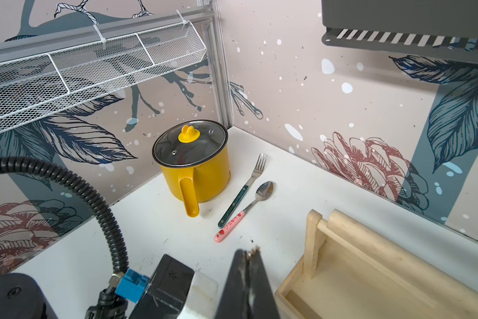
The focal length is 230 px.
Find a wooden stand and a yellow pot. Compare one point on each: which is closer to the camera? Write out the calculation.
Wooden stand: at (359, 287), depth ≈ 36.7 cm
Yellow pot: at (189, 149), depth ≈ 48.7 cm
Compare the depths: 36.7 < 48.7
Closer to the camera: wooden stand
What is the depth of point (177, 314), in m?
0.151
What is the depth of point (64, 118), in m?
0.490
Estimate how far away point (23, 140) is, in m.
0.450
